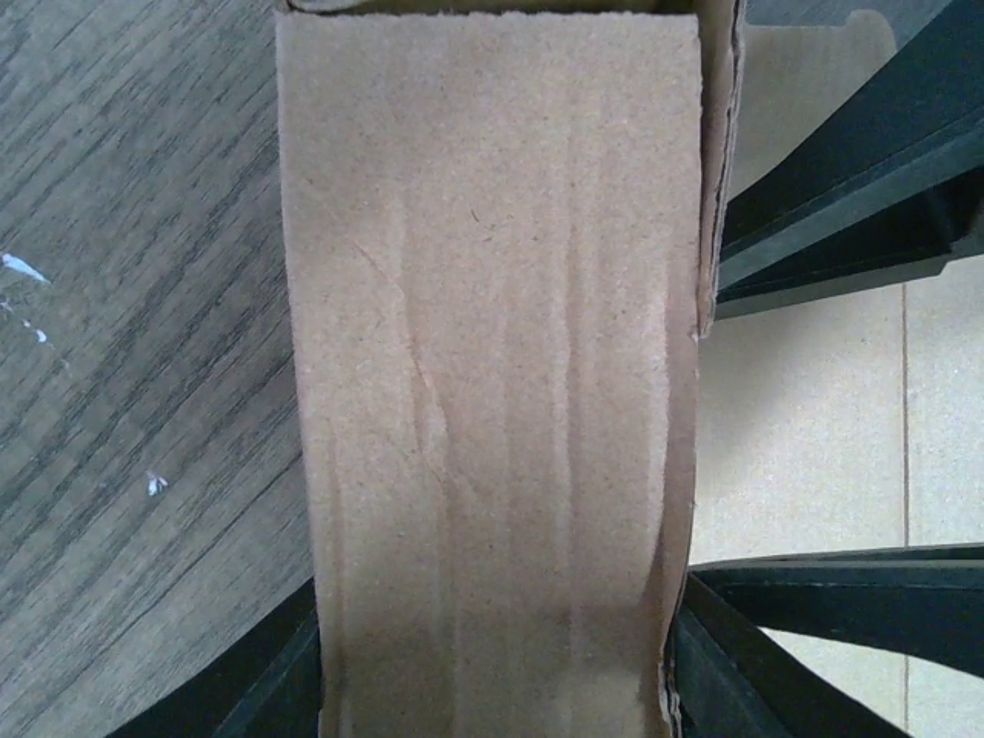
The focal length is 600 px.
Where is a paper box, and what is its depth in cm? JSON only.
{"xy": [503, 176], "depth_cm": 6.9}
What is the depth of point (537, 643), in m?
0.074
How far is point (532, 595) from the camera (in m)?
0.073
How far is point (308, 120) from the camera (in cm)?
6.7
